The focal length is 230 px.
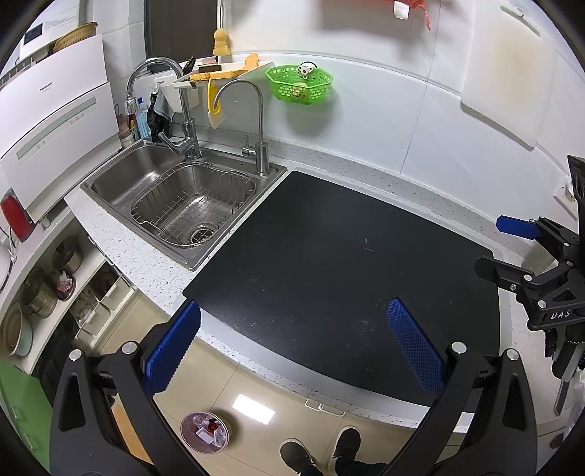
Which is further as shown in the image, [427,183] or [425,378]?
[427,183]

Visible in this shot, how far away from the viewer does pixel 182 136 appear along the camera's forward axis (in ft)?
2.60

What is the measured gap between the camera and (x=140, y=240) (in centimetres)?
43.2

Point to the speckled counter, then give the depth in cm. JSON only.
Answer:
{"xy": [121, 242], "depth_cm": 42.4}

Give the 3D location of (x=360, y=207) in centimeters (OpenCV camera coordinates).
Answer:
(16.8, -7.5, 53.4)

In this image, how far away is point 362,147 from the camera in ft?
1.78

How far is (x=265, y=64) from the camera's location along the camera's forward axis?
0.43 m

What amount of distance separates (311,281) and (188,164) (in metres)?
0.55

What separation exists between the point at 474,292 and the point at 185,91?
917 millimetres

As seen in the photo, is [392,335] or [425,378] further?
[392,335]

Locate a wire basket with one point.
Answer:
[194,205]

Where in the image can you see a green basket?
(300, 82)

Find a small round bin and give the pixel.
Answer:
(206, 432)

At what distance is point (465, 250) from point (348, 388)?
0.45m

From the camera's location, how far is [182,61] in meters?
0.56

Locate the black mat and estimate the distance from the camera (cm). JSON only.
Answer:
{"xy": [329, 264], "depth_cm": 41.9}

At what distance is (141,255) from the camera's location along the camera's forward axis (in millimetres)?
406

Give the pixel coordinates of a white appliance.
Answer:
[51, 136]

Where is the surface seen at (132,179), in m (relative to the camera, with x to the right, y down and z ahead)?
(-0.714, -0.258, 0.793)

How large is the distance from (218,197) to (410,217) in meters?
0.58

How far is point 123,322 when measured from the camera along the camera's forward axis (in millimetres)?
1033

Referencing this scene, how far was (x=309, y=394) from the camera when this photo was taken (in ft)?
0.87
